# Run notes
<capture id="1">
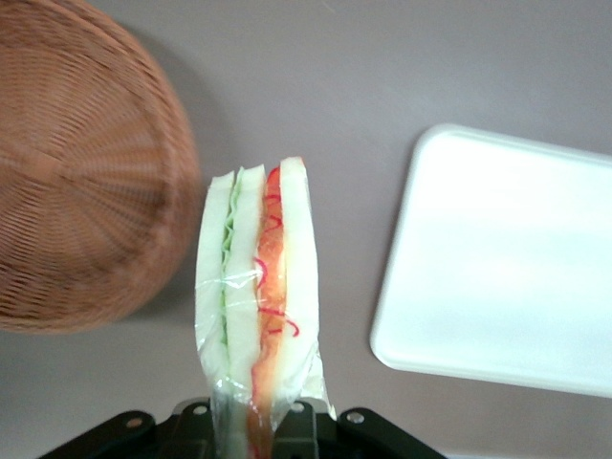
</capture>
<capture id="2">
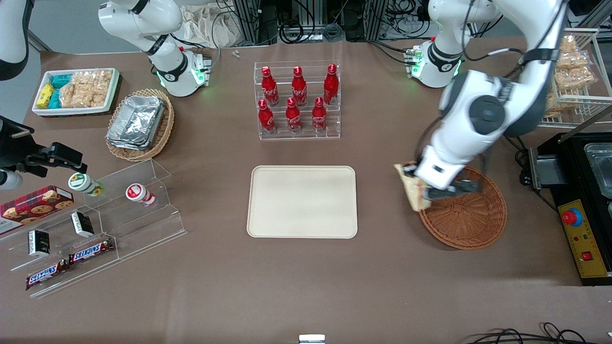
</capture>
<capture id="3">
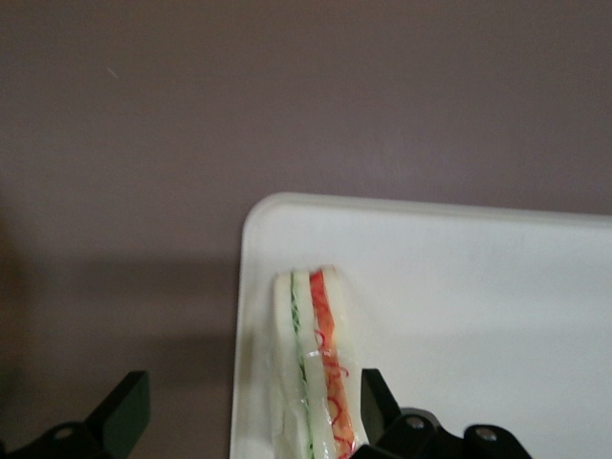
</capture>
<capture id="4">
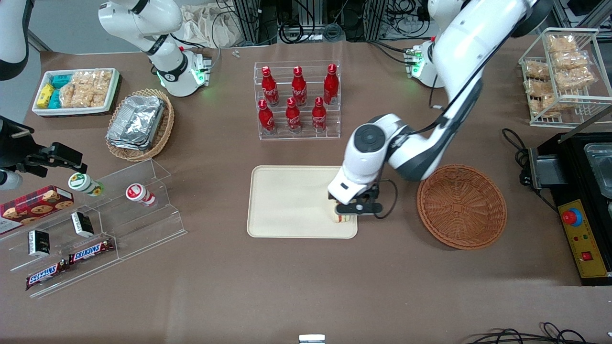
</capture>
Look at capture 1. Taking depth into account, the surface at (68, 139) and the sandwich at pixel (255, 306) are 310 mm apart.
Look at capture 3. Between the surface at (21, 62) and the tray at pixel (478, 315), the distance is 407 mm.
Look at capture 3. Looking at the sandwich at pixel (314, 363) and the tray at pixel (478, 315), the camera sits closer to the sandwich.
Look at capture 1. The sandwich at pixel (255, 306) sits 132 mm from the camera.
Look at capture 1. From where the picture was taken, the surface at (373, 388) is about 429 mm away.
